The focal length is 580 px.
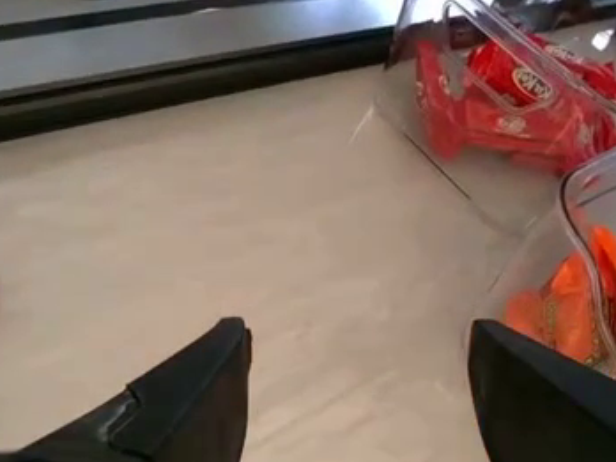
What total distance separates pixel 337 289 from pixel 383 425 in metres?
0.072

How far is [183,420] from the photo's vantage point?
0.066 metres

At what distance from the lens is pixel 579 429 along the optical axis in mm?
69

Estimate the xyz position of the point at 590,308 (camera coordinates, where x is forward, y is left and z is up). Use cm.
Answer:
(27.0, -13.2, -3.7)

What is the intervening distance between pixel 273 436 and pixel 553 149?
0.259 m

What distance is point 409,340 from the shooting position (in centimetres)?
28.7

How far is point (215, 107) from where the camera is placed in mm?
354

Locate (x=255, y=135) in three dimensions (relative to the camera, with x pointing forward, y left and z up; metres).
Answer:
(0.348, 0.032, 0.058)

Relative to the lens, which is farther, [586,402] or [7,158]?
[7,158]

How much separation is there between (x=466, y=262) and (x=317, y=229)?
0.087 meters

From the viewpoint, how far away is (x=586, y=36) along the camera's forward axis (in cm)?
53.4

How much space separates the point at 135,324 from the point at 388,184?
173mm

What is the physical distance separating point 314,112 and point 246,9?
1.703 metres

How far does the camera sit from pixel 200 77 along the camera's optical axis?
34.5cm

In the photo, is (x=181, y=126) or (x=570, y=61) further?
(x=570, y=61)

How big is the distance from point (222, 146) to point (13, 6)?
164.5 centimetres

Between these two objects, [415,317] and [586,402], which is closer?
[586,402]

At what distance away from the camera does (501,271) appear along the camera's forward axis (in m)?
0.327

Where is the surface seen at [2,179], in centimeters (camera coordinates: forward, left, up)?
(28.5, 15.5, 2.6)

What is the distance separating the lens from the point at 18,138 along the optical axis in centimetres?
30.3

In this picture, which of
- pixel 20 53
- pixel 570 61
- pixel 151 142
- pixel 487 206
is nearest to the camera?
pixel 151 142

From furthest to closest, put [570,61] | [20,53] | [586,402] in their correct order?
[20,53]
[570,61]
[586,402]

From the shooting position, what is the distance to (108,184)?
299 millimetres
